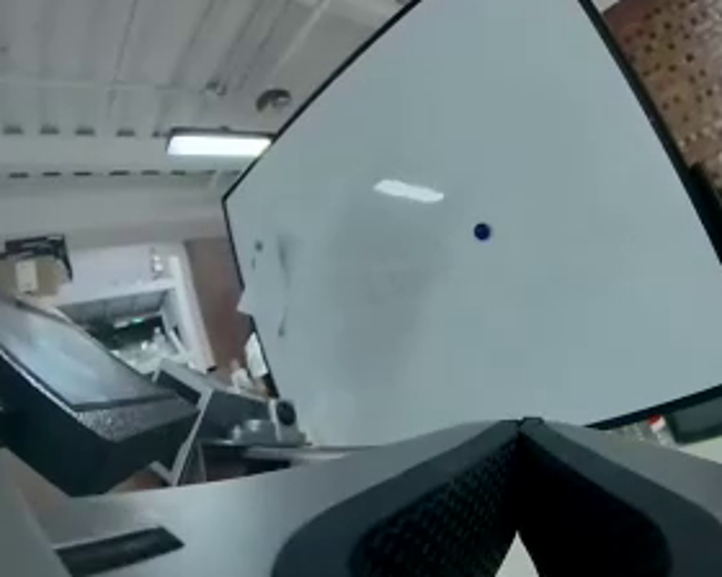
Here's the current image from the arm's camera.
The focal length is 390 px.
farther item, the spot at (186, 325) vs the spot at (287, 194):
the spot at (186, 325)
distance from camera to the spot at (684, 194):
45.3 cm
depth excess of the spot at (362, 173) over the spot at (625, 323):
42.9 cm
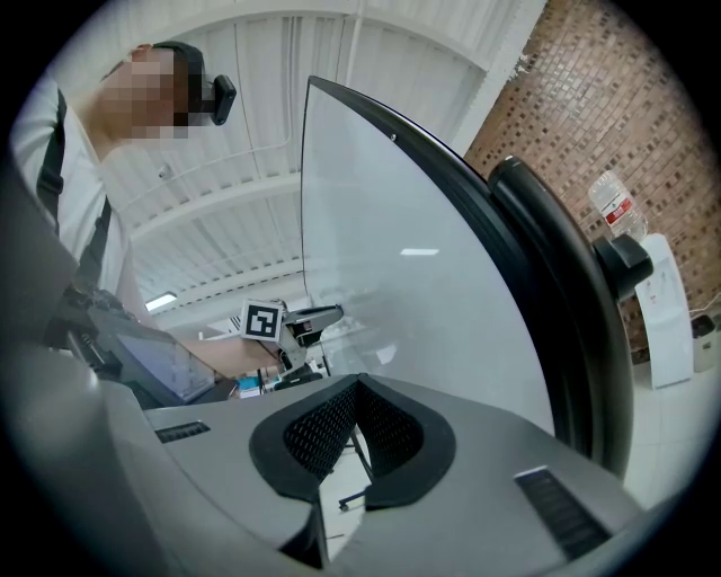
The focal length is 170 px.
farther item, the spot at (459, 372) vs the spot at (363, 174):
the spot at (363, 174)
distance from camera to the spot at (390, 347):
22.2 cm
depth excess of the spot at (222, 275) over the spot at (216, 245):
70.1 cm
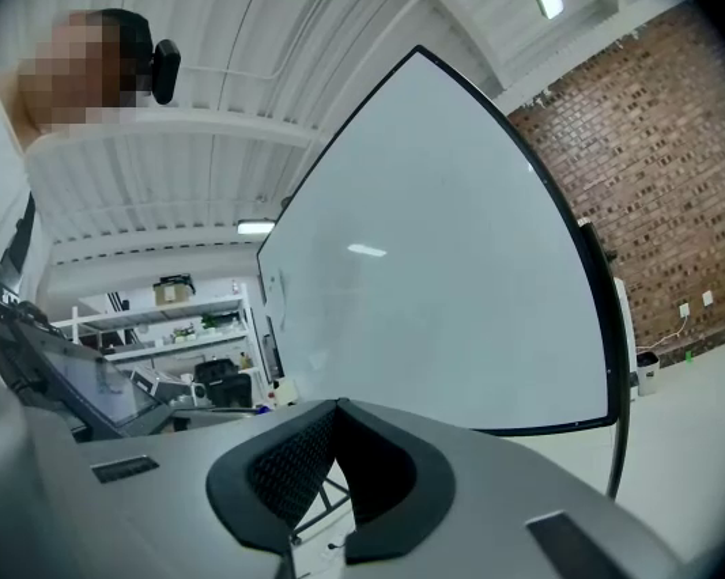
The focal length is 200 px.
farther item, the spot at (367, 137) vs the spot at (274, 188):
the spot at (274, 188)
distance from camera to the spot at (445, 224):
46.1 cm
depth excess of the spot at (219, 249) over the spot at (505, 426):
279.8 cm
